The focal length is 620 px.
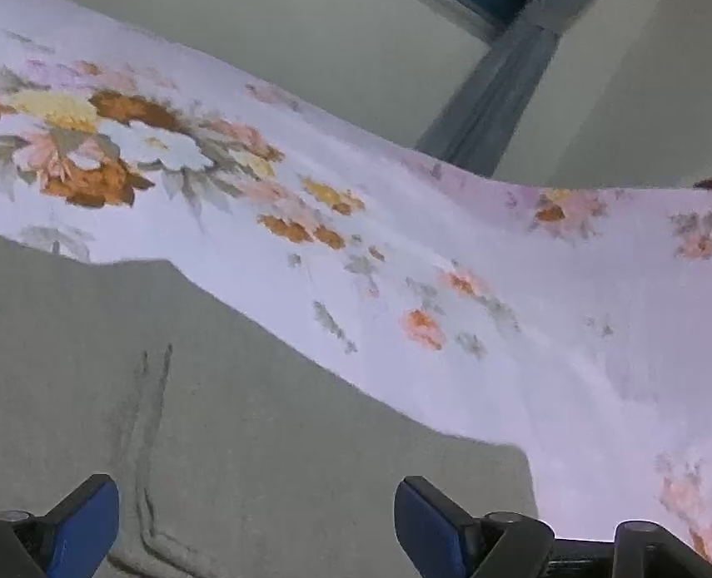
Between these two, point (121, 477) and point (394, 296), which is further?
point (394, 296)

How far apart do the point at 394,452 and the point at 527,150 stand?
2.056 m

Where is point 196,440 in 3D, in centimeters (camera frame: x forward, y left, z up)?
(31.1, 8.2, -7.9)

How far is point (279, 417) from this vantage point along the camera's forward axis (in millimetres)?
365

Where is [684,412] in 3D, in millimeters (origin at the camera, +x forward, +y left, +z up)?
(752, -451, -156)

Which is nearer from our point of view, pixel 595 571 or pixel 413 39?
pixel 595 571

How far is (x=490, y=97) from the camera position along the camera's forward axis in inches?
80.37

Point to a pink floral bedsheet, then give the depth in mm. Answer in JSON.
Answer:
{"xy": [550, 363], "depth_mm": 745}

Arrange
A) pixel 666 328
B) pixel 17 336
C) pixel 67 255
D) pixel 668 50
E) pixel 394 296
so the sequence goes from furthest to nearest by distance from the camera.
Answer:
pixel 668 50 → pixel 666 328 → pixel 394 296 → pixel 67 255 → pixel 17 336

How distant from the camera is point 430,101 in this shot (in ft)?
6.951

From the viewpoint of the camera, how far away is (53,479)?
0.239m

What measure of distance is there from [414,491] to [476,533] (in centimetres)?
2.9

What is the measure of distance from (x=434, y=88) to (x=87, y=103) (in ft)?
5.378

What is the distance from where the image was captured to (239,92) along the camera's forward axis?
3.510ft

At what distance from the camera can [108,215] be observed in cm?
47.7

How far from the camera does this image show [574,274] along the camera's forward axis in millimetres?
994

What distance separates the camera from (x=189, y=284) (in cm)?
41.0

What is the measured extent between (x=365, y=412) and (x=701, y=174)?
166.7 centimetres
